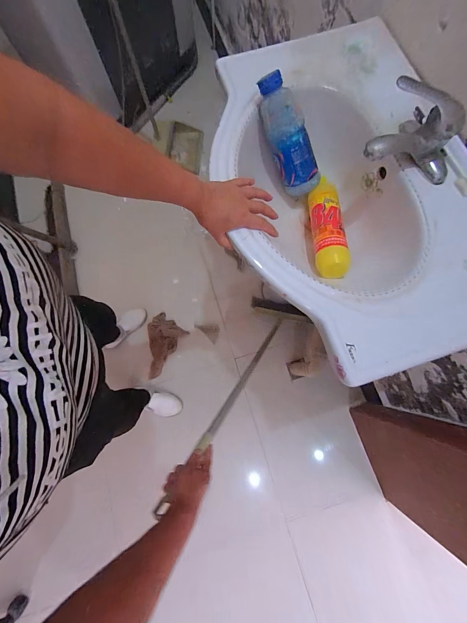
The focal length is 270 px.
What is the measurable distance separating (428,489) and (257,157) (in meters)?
1.369

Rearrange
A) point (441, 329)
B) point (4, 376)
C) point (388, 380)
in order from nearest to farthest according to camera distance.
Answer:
point (4, 376), point (441, 329), point (388, 380)

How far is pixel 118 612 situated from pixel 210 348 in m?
0.992

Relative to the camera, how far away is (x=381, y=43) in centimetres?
51.5

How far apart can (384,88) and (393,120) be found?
0.058 m

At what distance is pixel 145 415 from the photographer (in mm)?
1149

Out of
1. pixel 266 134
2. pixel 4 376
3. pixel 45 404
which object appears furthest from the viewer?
pixel 266 134

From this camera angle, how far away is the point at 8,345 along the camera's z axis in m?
0.192

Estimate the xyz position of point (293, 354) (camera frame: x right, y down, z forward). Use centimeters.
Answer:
(26.7, 19.2, 127.9)

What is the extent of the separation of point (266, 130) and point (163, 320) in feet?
3.115

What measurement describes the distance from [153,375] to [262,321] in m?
0.541

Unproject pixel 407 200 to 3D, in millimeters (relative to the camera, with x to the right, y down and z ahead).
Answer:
(301, -194, 479)

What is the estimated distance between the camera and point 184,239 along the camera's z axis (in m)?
1.327

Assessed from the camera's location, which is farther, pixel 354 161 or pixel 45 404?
pixel 354 161

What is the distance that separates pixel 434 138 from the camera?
42.5cm

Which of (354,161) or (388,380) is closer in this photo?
(354,161)

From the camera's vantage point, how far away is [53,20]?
107.7 cm

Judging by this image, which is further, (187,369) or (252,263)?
(187,369)

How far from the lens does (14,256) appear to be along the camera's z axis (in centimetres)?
20.5

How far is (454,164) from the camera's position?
0.462 meters

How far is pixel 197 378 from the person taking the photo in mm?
1239

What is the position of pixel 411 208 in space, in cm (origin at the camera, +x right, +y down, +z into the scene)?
(30.1, -17.7, 47.1)

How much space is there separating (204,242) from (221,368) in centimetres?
60.1
